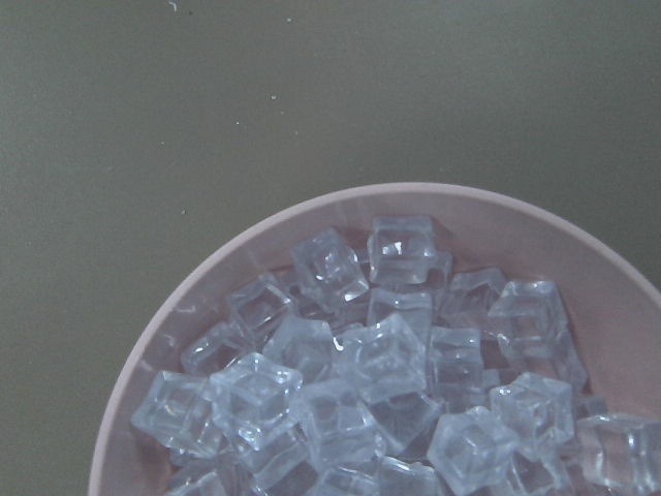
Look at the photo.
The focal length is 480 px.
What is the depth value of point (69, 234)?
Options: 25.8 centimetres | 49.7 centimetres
25.8 centimetres
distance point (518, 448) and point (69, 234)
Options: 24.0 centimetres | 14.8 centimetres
24.0 centimetres
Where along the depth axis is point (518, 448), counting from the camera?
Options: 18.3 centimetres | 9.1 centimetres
18.3 centimetres
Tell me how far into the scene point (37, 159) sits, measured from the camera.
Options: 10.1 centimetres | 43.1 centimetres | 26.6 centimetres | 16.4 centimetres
26.6 centimetres
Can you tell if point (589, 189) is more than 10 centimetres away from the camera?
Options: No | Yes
Yes
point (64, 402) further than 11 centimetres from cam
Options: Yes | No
Yes
